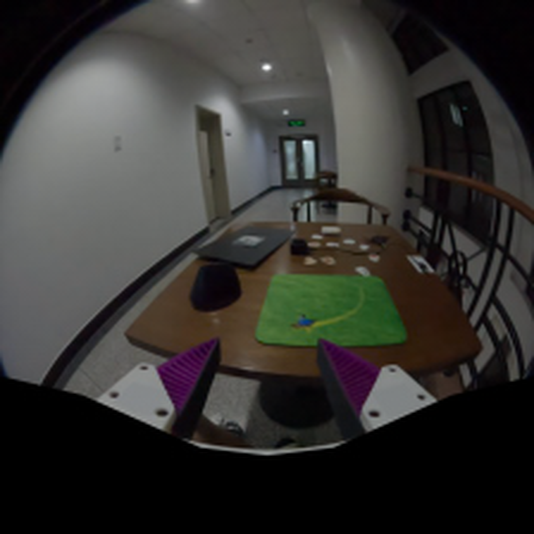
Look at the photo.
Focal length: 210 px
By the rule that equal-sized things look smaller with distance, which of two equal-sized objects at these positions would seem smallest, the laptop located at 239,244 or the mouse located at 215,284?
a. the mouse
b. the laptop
b.
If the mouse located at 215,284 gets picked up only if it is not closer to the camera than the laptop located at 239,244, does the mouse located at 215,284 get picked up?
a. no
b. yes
a.
